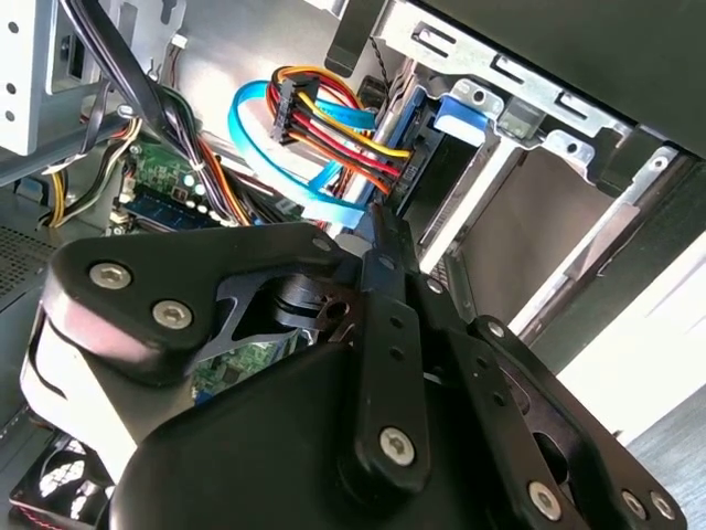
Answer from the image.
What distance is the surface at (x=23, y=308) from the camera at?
28.5 cm.
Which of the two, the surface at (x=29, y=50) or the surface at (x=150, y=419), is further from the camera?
The surface at (x=29, y=50).
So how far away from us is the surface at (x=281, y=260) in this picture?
10.0 cm.
